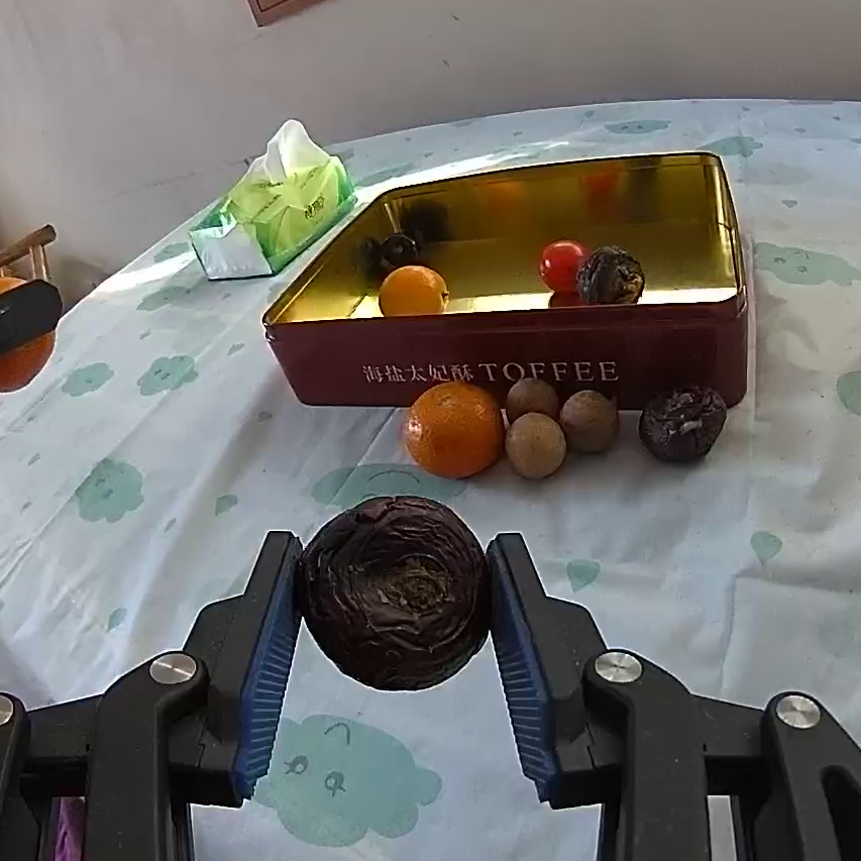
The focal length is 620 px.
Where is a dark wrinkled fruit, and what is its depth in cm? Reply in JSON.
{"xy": [394, 596], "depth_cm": 10.6}
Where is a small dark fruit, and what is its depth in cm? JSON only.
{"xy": [612, 277], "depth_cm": 28.5}
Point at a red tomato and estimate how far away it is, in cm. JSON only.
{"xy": [561, 258], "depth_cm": 32.4}
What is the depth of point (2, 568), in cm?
30.6
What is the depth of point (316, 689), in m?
0.195
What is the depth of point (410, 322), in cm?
27.0
